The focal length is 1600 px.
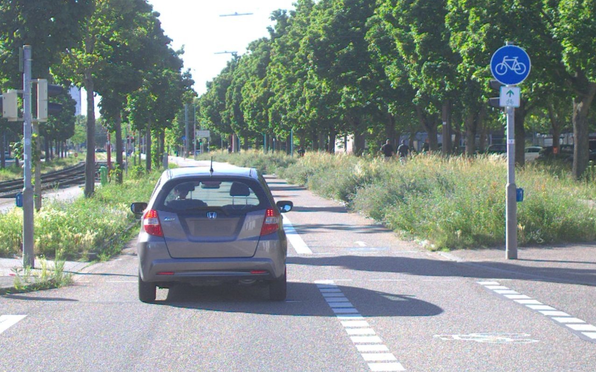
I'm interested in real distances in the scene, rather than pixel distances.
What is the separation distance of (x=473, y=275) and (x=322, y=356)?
9.20 meters

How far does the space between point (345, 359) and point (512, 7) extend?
123 ft

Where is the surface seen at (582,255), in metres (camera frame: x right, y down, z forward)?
(4.29, 1.05, 24.20)

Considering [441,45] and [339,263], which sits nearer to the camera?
[339,263]

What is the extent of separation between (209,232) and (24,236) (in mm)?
10448

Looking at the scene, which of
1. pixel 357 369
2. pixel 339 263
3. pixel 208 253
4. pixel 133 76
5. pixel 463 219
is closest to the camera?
pixel 357 369

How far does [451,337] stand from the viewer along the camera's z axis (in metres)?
14.2

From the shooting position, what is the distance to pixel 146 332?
14699mm

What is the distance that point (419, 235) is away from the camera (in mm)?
29583

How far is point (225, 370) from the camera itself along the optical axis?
1213 centimetres

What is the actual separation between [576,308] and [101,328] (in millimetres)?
5334

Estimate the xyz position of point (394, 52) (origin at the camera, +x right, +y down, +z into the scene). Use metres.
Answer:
(4.49, -6.23, 75.02)

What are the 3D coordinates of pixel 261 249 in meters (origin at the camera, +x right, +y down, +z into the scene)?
(-0.39, 0.67, 17.05)

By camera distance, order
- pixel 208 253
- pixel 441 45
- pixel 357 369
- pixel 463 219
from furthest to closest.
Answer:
pixel 441 45
pixel 463 219
pixel 208 253
pixel 357 369

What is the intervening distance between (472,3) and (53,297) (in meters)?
34.1

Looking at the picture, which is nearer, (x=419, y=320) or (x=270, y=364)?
(x=270, y=364)

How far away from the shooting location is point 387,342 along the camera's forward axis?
13898 millimetres

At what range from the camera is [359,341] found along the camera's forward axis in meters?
14.1

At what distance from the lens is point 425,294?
18.9 meters

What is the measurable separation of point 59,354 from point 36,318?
3066 mm

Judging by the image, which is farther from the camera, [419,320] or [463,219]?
[463,219]

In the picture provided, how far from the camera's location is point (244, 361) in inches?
497

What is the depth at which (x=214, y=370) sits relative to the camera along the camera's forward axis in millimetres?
12100
